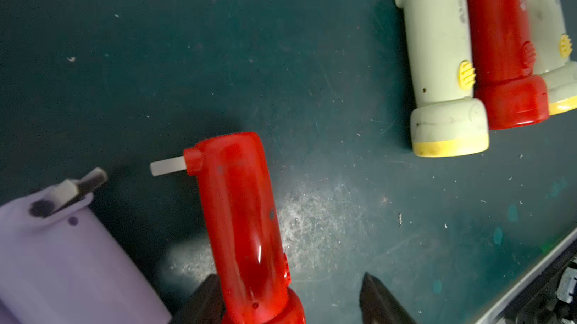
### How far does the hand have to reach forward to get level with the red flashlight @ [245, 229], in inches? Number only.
0.6

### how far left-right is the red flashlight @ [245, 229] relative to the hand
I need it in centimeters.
left by 1.9

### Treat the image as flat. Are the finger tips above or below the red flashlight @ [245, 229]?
below

